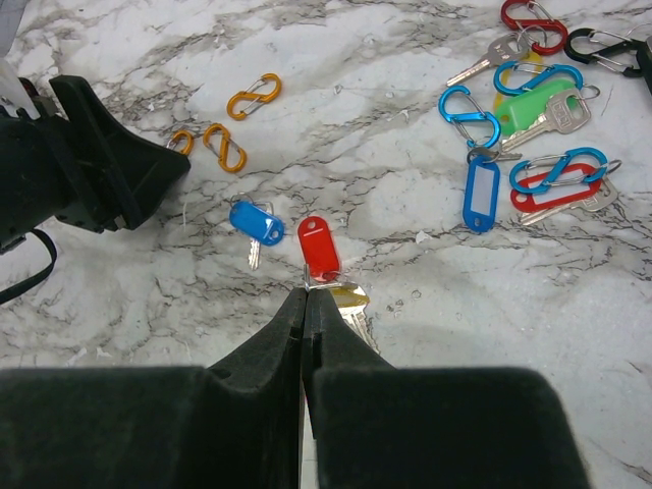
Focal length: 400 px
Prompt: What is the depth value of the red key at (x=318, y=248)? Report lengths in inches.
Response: 10.9 in

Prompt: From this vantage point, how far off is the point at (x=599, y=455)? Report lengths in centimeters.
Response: 20.5 cm

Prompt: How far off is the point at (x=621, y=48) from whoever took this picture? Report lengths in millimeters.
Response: 238 mm

